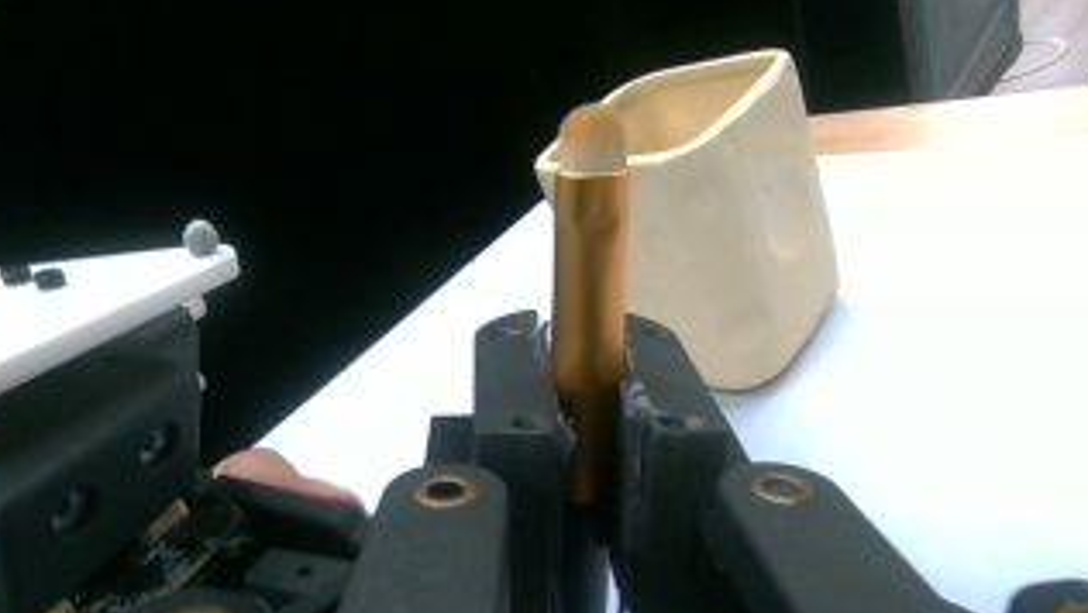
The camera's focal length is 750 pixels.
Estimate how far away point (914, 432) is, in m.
0.258
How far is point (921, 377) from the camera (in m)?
0.276
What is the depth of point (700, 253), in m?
0.266
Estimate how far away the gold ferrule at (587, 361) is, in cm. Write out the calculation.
True size: about 4.0 cm
Endpoints: (584, 501), (593, 174)
Size in the image = sqrt((593 - 584)^2 + (501 - 174)^2) = 327 px
Distance = focal length * true size / size in the image = 750 * 4.0 / 327 = 9.2 cm
